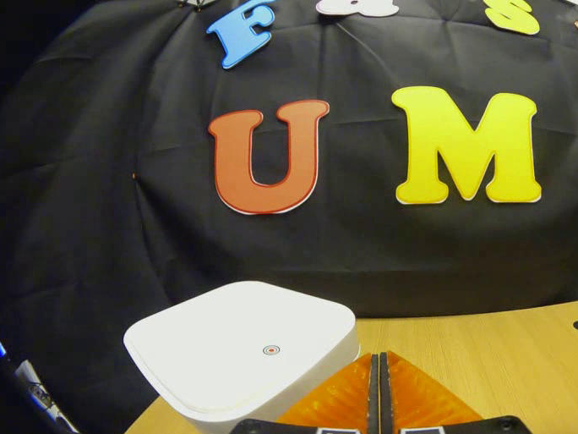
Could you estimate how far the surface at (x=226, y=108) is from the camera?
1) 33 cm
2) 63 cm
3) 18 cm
2
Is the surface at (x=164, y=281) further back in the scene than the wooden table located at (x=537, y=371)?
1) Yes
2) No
1
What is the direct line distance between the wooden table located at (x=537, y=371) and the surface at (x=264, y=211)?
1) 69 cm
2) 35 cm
1
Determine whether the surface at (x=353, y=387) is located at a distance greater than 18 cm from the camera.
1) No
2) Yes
1
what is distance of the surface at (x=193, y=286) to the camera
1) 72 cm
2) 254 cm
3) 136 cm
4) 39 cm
1
